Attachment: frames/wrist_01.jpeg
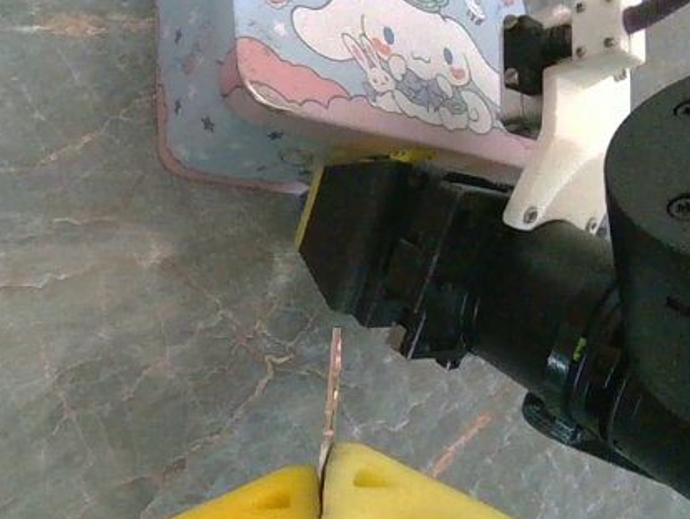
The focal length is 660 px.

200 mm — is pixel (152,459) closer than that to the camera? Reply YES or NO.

NO.

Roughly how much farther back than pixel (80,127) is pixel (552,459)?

The camera's distance to pixel (552,459) is greater than its distance to pixel (80,127) by 125 mm.

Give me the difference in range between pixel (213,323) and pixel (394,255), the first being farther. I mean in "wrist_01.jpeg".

Depth-wise, pixel (213,323) exceeds pixel (394,255) by 44 mm.

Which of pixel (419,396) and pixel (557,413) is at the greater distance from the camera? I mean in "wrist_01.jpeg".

As for pixel (419,396) and pixel (557,413), the farther away is pixel (419,396).

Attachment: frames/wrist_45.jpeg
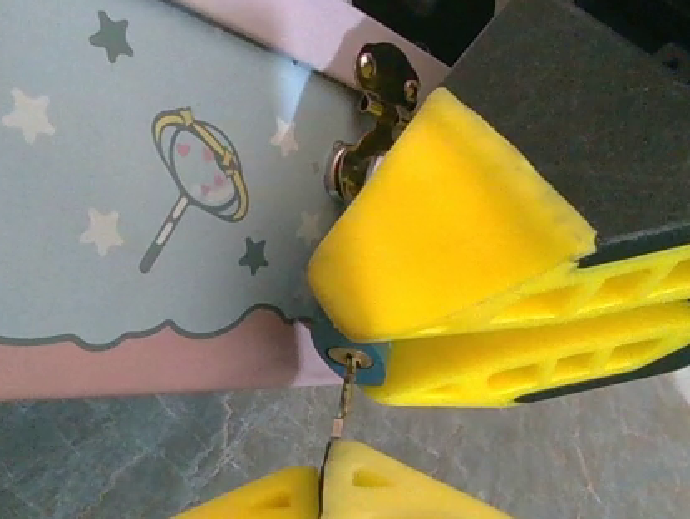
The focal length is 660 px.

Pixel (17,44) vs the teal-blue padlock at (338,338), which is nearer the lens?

Comparing pixel (17,44) with the teal-blue padlock at (338,338), the nearer to the camera is pixel (17,44).

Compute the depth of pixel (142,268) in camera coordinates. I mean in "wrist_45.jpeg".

Along the camera's viewing axis, pixel (142,268) is 90 mm out.

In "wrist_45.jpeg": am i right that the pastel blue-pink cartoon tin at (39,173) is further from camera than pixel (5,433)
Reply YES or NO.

NO.

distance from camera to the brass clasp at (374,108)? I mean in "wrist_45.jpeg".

As far as I can tell, the brass clasp at (374,108) is 128 mm from the camera.

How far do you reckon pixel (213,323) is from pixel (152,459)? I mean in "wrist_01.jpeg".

The estimated distance from pixel (152,459) to pixel (213,323) is 58 mm.

